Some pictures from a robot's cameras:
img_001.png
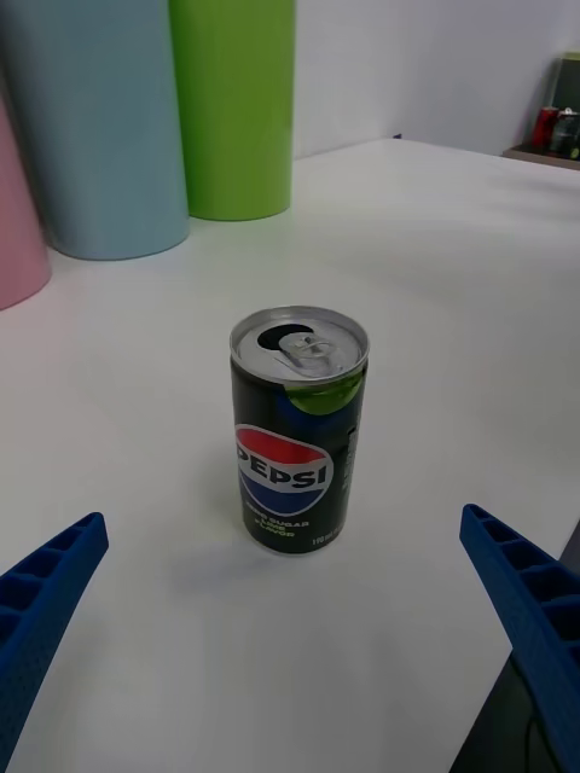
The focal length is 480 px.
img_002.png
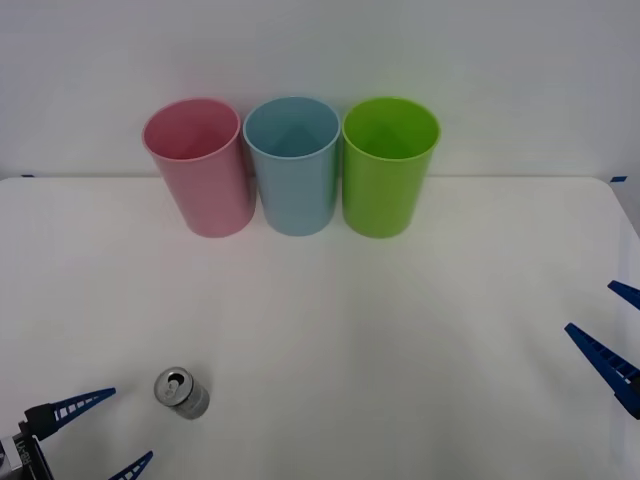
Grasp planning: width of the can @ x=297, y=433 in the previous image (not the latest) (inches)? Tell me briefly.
About 1.9 inches.
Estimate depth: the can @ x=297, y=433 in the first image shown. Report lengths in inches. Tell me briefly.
Roughly 6.8 inches from the viewpoint.
